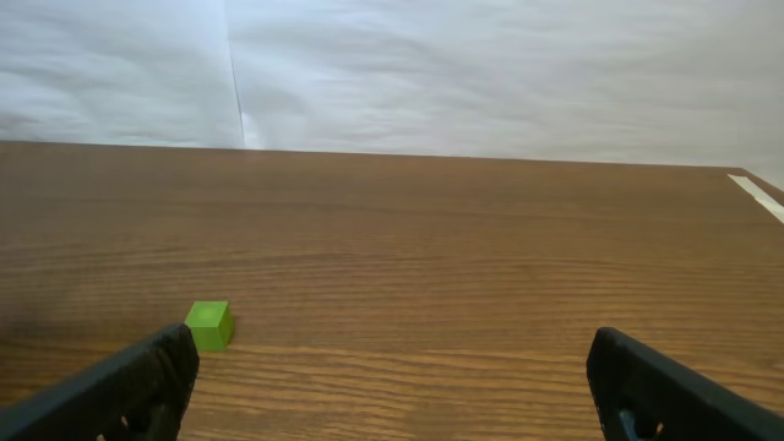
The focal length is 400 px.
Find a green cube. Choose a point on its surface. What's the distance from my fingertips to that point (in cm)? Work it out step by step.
Where the fingertips would meet: pixel (391, 347), depth: about 9.9 cm
Green cube: pixel (210, 324), depth: about 29.7 cm
Forward = object depth - fingertip depth = 29.7 - 9.9 = 19.8 cm
Right of the fingertips: about -13.4 cm
Down from the fingertips: about 4.3 cm
Distance = sqrt(forward^2 + right^2 + down^2) = sqrt(19.8^2 + (-13.4)^2 + 4.3^2) = 24.3 cm
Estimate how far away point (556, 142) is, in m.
0.618
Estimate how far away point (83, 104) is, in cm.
60.1
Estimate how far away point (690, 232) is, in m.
0.469
